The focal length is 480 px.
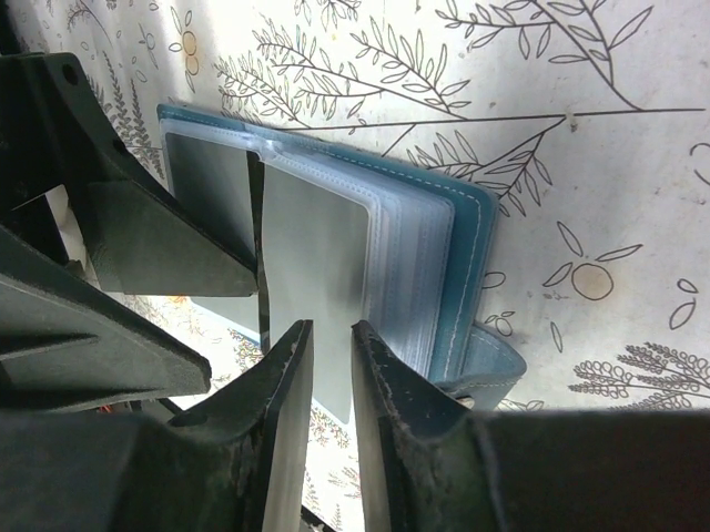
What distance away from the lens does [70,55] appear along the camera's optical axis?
0.594 ft

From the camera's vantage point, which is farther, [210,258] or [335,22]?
[210,258]

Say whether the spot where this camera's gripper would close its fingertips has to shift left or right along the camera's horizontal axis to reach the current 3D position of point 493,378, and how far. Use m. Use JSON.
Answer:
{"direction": "right", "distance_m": 0.047}

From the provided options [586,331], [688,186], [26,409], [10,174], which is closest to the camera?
[688,186]

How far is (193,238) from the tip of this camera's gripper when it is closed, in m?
0.075

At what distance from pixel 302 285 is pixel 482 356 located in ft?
0.208

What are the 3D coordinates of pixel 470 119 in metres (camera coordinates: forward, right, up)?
(0.121, 0.029, 0.037)

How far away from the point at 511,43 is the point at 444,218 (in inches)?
1.71

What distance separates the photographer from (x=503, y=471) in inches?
1.23

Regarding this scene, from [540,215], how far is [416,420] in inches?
2.65

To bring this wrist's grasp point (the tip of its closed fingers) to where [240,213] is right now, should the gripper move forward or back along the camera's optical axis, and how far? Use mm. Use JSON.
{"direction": "forward", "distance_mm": 37}

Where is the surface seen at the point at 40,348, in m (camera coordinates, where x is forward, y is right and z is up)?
(0.134, -0.091, -0.024)

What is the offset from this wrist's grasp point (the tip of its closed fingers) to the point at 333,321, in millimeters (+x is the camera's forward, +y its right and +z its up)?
(11, 0, 1)

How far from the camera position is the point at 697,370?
10.6cm

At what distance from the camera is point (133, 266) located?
20.1cm

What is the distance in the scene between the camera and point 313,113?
156 millimetres

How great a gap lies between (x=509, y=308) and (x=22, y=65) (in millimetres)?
188

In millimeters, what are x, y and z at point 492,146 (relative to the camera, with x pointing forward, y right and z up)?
(120, 34, 29)

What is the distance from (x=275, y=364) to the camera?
0.103 m

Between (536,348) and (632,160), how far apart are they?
5.4 cm

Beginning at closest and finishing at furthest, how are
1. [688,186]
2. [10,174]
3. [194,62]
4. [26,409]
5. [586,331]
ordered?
[688,186]
[586,331]
[26,409]
[10,174]
[194,62]

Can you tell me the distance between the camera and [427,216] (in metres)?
0.127

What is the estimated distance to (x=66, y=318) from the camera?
133 mm

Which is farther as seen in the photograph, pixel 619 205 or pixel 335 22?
pixel 335 22

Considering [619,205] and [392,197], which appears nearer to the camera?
[619,205]

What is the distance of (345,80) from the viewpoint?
143mm

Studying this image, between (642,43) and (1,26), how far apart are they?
0.378 meters
